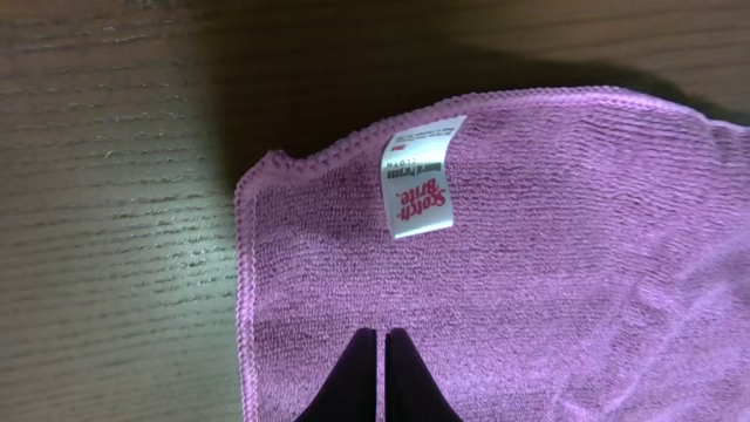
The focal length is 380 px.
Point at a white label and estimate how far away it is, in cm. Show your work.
Pixel: (413, 164)
Edges: (412, 234), (425, 125)
Size in pixels = √((425 − 412)² + (234 − 125)²) = 110 px
Actual size ≈ 3.2 cm
Depth = focal length × actual size ÷ size in pixels = 380 × 3.2 ÷ 110 = 11.1 cm
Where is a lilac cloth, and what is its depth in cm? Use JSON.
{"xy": [568, 303], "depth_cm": 14.6}
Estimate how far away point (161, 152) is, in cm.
10.0
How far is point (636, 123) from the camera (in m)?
0.120
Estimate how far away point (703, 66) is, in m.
0.125
